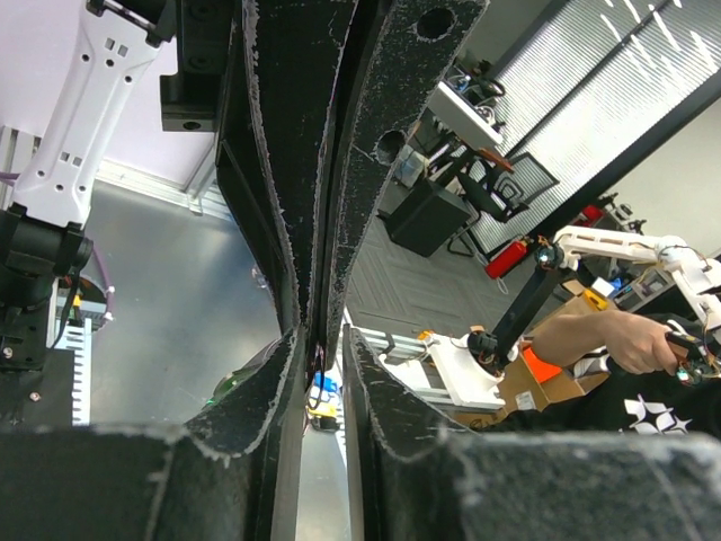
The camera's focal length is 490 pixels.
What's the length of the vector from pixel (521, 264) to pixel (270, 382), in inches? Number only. 183.0
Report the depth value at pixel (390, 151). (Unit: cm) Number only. 12.7
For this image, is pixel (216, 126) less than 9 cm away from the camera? no
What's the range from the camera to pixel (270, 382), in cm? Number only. 9.5
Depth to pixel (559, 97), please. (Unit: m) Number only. 4.130
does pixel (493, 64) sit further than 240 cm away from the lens yes
